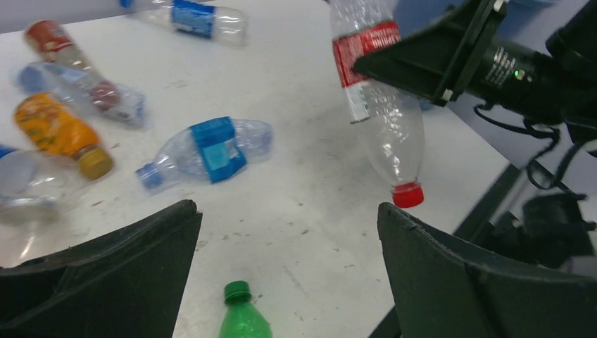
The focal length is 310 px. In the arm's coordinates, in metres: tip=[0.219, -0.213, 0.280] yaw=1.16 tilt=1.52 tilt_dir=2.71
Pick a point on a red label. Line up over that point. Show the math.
Red label: pixel (353, 46)
Going straight down, the gripper lands at: (229, 309)
Offset right in the picture ~ 0.065 m
Offset up in the picture ~ 0.194 m
Picture right, in the arm's axes = (cos(yaw), sin(yaw)) = (cos(1.16), sin(1.16)) = (0.399, 0.917)
Picture up, in the arm's axes = (-sin(yaw), cos(yaw)) = (-0.917, 0.399)
Move = offset right * picture right + offset up * picture up = 0.065 * (0.399, 0.917) + 0.194 * (-0.917, 0.399) = (-0.152, 0.137) m
Target = tip + move = (0.219, -0.213) + (-0.152, 0.137) = (0.067, -0.076) m
Length of the move = sqrt((-0.152)**2 + 0.137**2) = 0.205 m
Lined up already (within 0.02 m)? 0.205 >= 0.02, so no
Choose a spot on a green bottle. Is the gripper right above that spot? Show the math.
Green bottle: pixel (245, 324)
Going straight down, the gripper lands at: (229, 309)
Offset right in the picture ~ 0.017 m
Offset up in the picture ~ -0.017 m
Picture right, in the arm's axes = (cos(yaw), sin(yaw)) = (cos(1.16), sin(1.16)) = (0.399, 0.917)
Picture up, in the arm's axes = (-sin(yaw), cos(yaw)) = (-0.917, 0.399)
Move = offset right * picture right + offset up * picture up = 0.017 * (0.399, 0.917) + (-0.017) * (-0.917, 0.399) = (0.022, 0.009) m
Target = tip + move = (0.219, -0.213) + (0.022, 0.009) = (0.241, -0.204) m
Length of the move = sqrt(0.022**2 + 0.009**2) = 0.024 m
Lined up (within 0.02 m)? 0.024 >= 0.02, so no
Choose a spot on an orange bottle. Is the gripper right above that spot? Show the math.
Orange bottle: pixel (58, 133)
Going straight down, the gripper lands at: (229, 309)
Offset right in the picture ~ -0.236 m
Offset up in the picture ~ 0.180 m
Picture right, in the arm's axes = (cos(yaw), sin(yaw)) = (cos(1.16), sin(1.16)) = (0.399, 0.917)
Picture up, in the arm's axes = (-sin(yaw), cos(yaw)) = (-0.917, 0.399)
Move = offset right * picture right + offset up * picture up = -0.236 * (0.399, 0.917) + 0.180 * (-0.917, 0.399) = (-0.259, -0.145) m
Target = tip + move = (0.219, -0.213) + (-0.259, -0.145) = (-0.040, -0.358) m
Length of the move = sqrt((-0.259)**2 + (-0.145)**2) = 0.297 m
Lined up (within 0.02 m)? 0.297 >= 0.02, so no
